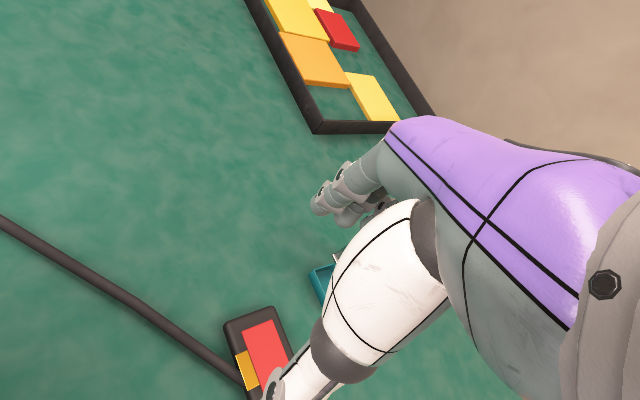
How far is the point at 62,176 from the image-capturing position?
1.817 ft

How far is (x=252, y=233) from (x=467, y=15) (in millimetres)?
2871

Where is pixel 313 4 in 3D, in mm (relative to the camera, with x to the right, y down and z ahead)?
(-22, -664, 1270)

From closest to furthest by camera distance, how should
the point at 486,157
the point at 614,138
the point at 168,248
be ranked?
the point at 486,157 → the point at 168,248 → the point at 614,138

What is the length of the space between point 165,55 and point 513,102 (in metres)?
2.552

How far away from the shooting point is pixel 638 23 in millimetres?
2112

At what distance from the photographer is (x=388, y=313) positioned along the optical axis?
91mm

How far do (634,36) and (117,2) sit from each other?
2644 millimetres

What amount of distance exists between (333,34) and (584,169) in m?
1.257

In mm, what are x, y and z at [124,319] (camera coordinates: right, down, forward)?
(-262, 160, 501)

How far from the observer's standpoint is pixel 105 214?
558mm

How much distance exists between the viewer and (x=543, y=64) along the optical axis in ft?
8.162

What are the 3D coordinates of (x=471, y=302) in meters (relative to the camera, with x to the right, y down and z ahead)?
(0.028, 0.019, 0.069)

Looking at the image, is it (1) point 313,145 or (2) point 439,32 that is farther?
(2) point 439,32

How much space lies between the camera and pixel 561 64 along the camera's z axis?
94.95 inches

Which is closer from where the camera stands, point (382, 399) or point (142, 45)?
point (382, 399)

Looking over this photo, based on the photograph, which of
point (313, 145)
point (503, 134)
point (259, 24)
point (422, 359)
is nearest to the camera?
point (422, 359)

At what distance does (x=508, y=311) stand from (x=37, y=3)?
91.9 cm

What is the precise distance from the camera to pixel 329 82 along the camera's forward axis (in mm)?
1055

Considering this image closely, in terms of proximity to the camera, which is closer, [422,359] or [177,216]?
[177,216]

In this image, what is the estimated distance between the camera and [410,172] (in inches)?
4.12

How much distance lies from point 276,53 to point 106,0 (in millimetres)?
391

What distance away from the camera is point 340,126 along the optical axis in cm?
94.3
